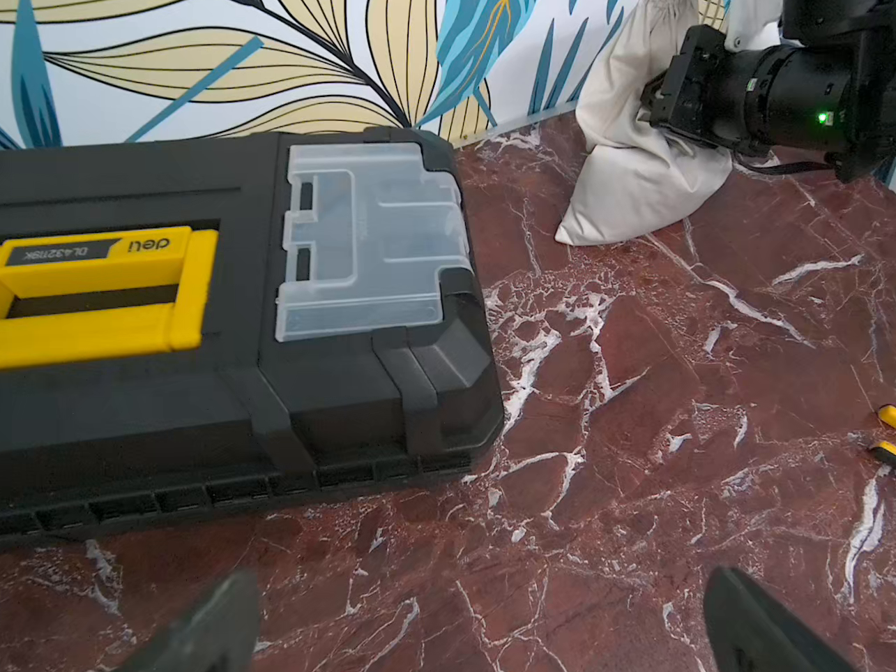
Determine whether the plastic toolbox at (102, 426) is within 15 centimeters of the end-effector fingertips.
[a] Yes [b] No
[b] No

How far is the soft cloth drawstring sack from the end of the gripper fingers?
[a] 116.9 centimeters [b] 41.5 centimeters [c] 196.3 centimeters [d] 69.6 centimeters
[b] 41.5 centimeters

